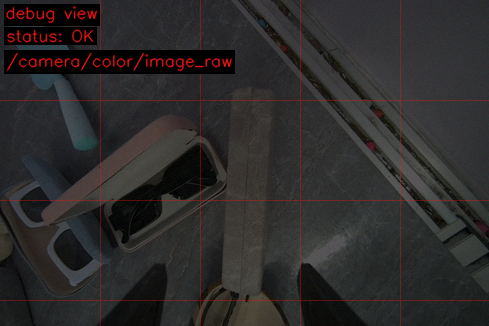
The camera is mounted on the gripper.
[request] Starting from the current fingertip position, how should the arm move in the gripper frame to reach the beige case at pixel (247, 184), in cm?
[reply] Expressed in the hand's own frame, the displacement to the beige case at pixel (247, 184) is 1.4 centimeters to the right, 0.7 centimeters up and 7.0 centimeters forward.
